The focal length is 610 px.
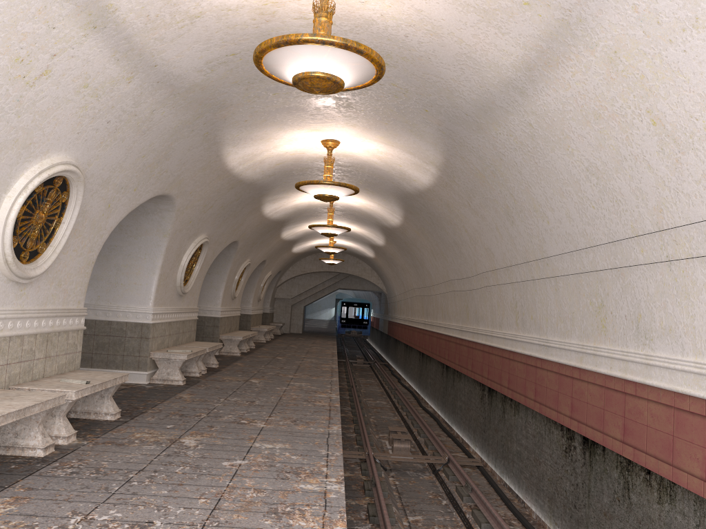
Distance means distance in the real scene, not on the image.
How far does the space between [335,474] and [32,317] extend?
332 centimetres

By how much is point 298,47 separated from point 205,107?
2998 millimetres

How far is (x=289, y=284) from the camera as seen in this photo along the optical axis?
29450 millimetres

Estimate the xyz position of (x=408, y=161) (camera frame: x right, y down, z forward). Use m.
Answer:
(0.86, -1.60, 9.48)

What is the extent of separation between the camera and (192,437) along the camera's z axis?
6285 mm

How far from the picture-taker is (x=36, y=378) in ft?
20.2

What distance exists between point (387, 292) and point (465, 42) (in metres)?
23.2

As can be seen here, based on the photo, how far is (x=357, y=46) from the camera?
4.25m

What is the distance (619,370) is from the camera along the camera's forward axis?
5.54m

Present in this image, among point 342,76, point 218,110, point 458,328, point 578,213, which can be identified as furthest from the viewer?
point 458,328

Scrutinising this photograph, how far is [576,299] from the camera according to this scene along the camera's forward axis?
6.54 m

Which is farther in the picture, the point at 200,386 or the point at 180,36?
the point at 200,386

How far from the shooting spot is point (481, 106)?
20.4ft

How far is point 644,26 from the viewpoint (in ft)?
12.1

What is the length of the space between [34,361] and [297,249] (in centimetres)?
1800

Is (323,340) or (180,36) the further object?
(323,340)

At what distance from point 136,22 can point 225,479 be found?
12.1 ft

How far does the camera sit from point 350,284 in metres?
31.1

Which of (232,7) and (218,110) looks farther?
(218,110)

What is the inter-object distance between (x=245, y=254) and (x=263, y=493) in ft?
41.0

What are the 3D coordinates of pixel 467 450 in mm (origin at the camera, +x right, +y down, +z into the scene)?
(2038, 3319, 10920)

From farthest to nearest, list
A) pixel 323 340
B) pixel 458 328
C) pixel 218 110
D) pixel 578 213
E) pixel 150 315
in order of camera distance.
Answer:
pixel 323 340, pixel 458 328, pixel 150 315, pixel 218 110, pixel 578 213

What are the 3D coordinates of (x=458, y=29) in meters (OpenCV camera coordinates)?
(0.88, -1.96, 5.09)
